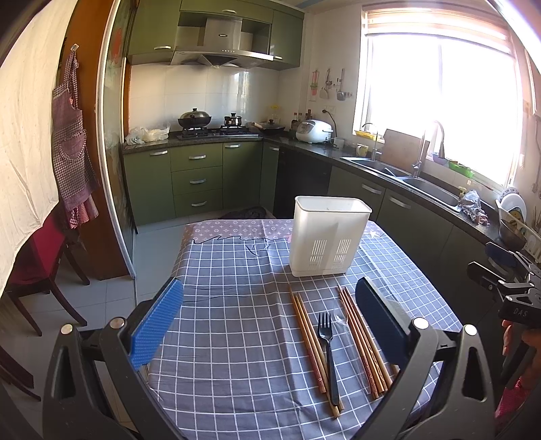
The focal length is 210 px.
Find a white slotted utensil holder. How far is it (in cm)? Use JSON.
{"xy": [328, 235], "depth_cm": 37.2}
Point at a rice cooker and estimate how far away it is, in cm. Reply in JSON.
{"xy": [312, 130], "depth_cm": 163.6}
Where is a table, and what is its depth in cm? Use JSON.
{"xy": [236, 257], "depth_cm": 46.7}
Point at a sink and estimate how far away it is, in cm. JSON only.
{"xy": [422, 182], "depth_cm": 104.2}
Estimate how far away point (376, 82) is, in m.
1.326
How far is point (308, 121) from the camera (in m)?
1.685
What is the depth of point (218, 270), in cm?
42.2
